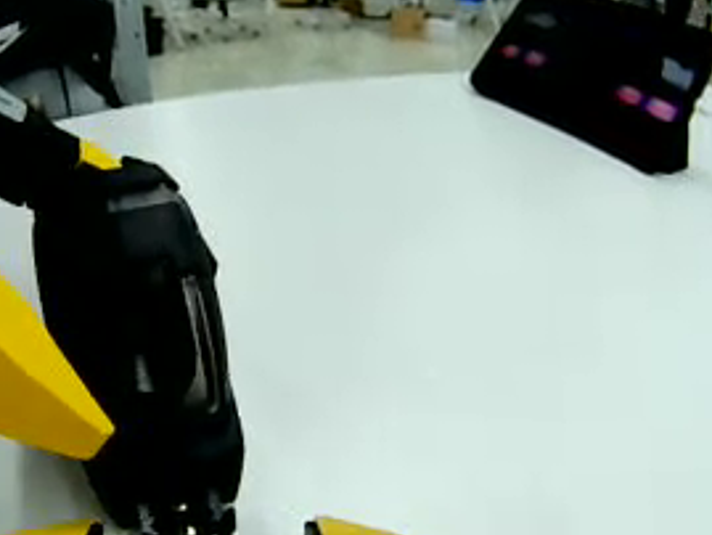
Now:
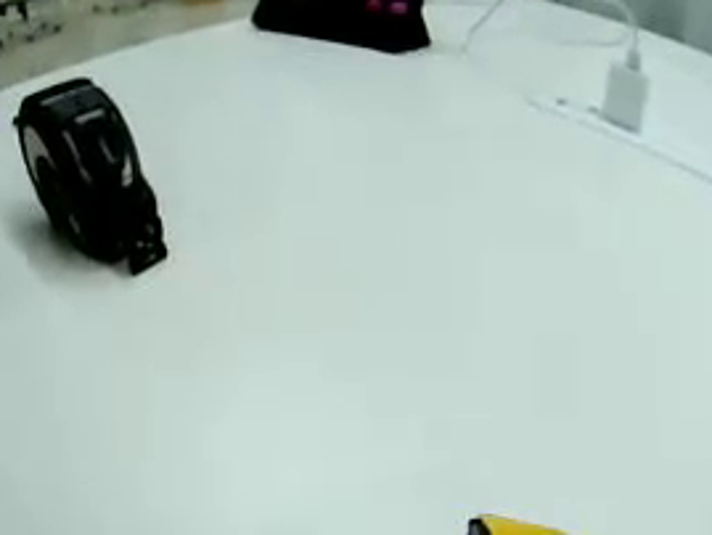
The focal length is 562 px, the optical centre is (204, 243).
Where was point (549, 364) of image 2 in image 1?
out of view
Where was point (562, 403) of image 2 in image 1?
out of view
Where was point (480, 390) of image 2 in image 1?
out of view
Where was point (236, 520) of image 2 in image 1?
out of view
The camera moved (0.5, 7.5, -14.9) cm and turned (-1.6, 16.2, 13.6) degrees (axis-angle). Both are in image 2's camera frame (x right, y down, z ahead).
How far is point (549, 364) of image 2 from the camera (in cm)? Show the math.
In image 1: out of view, so can't triangulate
Depth by eye ≈ 20.0 cm
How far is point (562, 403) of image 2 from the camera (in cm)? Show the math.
In image 1: out of view, so can't triangulate
Depth by eye ≈ 18.2 cm
